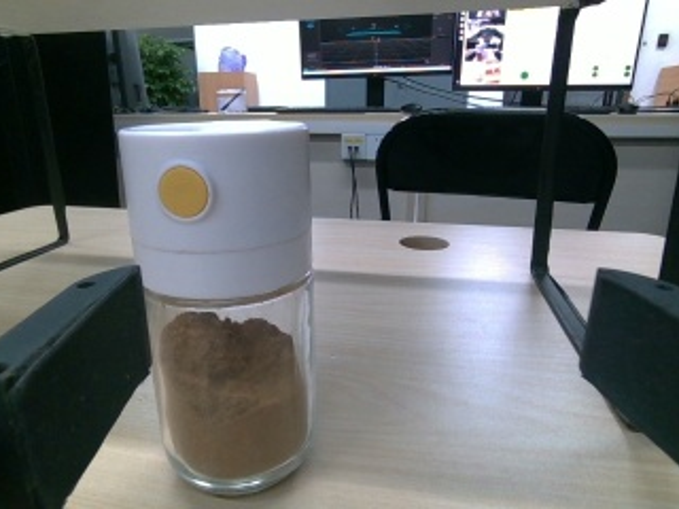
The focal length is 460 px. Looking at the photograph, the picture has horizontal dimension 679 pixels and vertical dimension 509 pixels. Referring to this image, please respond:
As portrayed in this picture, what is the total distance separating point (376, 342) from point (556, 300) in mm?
141

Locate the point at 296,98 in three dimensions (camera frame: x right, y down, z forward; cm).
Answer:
(-43.3, -154.4, 453.0)

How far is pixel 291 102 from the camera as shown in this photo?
14.915 feet

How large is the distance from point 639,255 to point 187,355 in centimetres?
44.8

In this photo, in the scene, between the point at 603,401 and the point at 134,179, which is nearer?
the point at 134,179

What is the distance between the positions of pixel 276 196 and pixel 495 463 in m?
0.139

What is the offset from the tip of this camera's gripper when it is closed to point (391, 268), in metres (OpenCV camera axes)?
(0.040, 0.006, 0.290)

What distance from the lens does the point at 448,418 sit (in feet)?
0.694

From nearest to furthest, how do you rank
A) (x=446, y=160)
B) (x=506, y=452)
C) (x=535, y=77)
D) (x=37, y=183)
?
(x=506, y=452), (x=446, y=160), (x=37, y=183), (x=535, y=77)

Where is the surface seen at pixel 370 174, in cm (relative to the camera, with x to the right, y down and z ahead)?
(10.2, -26.9, 156.2)

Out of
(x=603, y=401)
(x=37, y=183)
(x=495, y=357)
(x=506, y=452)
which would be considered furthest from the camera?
(x=37, y=183)

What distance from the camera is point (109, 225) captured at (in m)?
0.537

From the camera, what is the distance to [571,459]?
0.188 meters

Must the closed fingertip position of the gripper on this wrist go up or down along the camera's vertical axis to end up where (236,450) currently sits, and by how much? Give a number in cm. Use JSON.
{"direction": "down", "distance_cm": 6.1}

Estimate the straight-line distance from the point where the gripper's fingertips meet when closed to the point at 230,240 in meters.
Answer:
0.041

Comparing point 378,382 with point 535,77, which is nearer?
point 378,382

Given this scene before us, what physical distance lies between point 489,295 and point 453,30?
158.8 cm

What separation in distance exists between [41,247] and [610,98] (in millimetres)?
1904

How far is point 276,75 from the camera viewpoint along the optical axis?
4.492 metres

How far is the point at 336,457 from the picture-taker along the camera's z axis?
0.615ft

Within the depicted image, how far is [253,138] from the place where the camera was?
125mm

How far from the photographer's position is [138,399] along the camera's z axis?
22.2 centimetres

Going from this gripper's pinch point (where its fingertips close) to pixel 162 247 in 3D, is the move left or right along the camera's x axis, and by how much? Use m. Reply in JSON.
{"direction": "left", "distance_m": 0.056}

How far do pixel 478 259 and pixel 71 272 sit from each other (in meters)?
0.361

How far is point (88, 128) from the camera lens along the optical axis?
4.355 feet

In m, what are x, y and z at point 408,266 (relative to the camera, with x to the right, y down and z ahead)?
(0.060, 0.010, 0.407)

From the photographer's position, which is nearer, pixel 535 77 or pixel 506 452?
pixel 506 452
